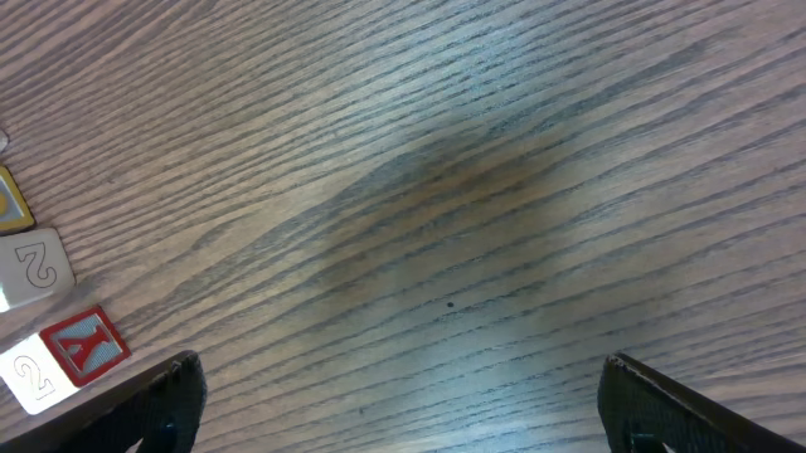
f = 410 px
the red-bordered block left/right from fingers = 14.0 centimeters to the left.
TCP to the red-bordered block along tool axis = 7.0 centimeters.
